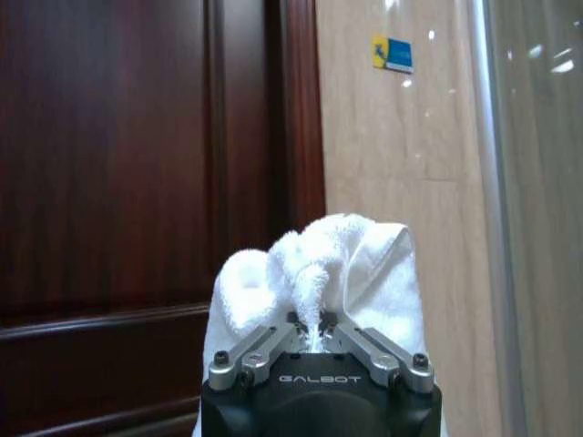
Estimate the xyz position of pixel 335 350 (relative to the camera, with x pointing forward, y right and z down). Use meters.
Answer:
(0.158, 0.022, 0.052)

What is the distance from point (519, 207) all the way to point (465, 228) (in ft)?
0.483

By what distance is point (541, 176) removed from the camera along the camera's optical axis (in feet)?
2.449

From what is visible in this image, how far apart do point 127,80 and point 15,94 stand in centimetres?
18.3

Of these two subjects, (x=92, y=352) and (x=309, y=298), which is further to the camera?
(x=92, y=352)

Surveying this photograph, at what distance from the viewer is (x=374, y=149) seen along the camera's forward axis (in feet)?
2.257

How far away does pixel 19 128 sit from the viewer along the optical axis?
0.533 metres

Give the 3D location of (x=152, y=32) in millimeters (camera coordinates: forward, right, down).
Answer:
(623, -302, -299)

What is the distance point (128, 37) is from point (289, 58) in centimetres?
33.3

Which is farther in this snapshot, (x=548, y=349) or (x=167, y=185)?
(x=548, y=349)

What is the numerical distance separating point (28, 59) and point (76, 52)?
0.077 meters

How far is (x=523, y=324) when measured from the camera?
29.18 inches

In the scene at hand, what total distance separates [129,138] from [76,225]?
15.8cm

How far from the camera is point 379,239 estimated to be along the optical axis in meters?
0.195

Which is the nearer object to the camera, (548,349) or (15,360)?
(15,360)

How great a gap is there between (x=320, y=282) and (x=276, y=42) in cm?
60.5

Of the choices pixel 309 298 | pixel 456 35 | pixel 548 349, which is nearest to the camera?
pixel 309 298

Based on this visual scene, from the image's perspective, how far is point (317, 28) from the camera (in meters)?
0.650

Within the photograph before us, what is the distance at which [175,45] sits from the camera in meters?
0.637

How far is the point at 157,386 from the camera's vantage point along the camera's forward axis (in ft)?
1.901

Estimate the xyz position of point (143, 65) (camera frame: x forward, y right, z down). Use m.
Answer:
(0.612, -0.316, -0.242)

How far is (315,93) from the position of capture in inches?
24.61

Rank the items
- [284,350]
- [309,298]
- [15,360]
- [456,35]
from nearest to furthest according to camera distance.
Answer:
[284,350]
[309,298]
[15,360]
[456,35]
